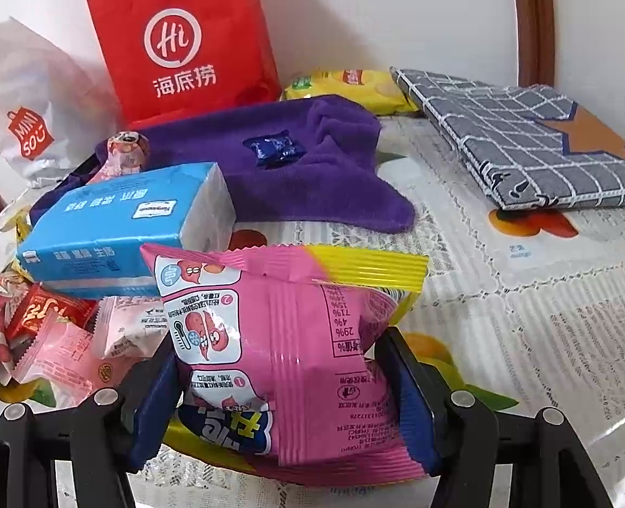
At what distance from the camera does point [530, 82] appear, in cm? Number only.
44.4
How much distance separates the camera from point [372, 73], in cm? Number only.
43.1
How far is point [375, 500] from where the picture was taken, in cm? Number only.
10.1
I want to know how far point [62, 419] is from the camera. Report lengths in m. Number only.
0.059
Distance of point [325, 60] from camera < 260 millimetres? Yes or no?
No
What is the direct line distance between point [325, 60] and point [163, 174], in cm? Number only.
38.7
